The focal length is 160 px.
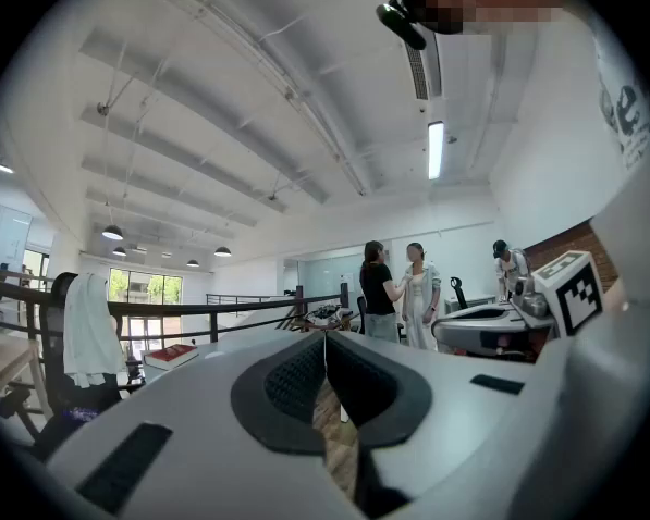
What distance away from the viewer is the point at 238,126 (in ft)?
6.832

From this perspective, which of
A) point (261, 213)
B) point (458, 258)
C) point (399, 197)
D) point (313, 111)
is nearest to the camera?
point (313, 111)

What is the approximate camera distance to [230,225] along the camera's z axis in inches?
230.11

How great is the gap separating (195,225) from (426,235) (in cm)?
728.6

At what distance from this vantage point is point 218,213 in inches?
184.11

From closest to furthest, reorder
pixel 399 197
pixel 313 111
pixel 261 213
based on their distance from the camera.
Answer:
1. pixel 313 111
2. pixel 399 197
3. pixel 261 213

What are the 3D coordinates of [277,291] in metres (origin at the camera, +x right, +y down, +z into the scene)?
(-1.632, 1.064, 5.446)

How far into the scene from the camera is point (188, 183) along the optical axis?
331.2 cm

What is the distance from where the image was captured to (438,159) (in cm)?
201.5

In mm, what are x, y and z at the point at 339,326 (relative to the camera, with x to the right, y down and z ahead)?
(171, 818, 1924)

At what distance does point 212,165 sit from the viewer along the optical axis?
3.057 metres

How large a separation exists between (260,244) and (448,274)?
5923 millimetres

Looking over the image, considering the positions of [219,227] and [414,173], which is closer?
[414,173]

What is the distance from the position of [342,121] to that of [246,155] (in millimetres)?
2060

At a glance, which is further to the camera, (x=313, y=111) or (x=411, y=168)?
(x=411, y=168)

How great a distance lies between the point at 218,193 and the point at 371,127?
421.2 cm

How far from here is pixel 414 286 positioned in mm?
1708

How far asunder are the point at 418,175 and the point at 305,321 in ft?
12.992

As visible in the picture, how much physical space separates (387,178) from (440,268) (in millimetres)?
2433

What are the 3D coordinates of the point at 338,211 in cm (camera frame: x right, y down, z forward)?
(37.4, -139.2, 457.5)

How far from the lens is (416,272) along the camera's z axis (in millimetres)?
1744

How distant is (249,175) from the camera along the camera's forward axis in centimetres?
355.3
